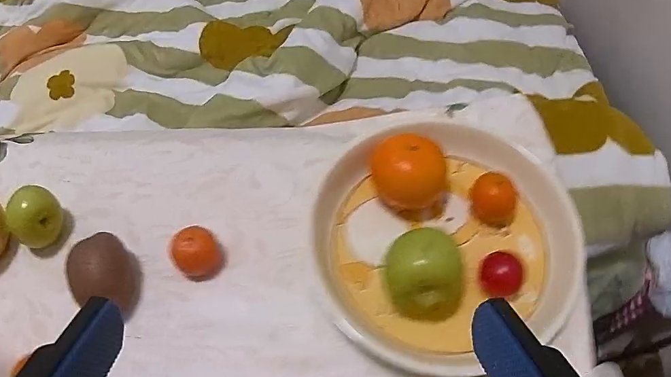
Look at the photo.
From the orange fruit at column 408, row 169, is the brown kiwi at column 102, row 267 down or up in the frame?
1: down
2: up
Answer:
1
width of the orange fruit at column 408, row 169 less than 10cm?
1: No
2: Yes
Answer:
2
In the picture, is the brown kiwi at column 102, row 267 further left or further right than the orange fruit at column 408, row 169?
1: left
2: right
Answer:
1
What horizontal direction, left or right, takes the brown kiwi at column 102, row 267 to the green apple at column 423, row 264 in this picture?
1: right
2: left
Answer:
1
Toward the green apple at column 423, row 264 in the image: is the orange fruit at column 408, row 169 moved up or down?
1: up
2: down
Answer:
2
